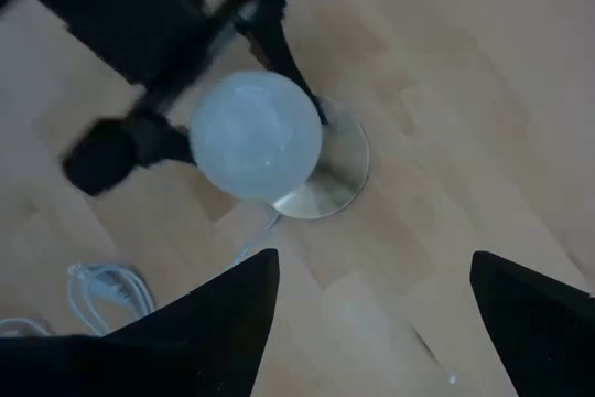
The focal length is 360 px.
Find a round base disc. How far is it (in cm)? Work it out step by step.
Location: (336, 182)
Endpoints: (307, 219), (353, 117)
Apparent span = sqrt((353 - 307)**2 + (219 - 117)**2) = 112 px
Actual span ~ 9.2 cm
Depth = focal length * actual span / apparent span = 360 * 9.2 / 112 = 29.6 cm
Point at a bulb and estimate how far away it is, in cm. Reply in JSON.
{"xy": [256, 136], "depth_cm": 15.7}
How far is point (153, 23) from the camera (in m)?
0.17
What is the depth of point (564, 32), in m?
0.29
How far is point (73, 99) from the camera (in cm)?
31.8
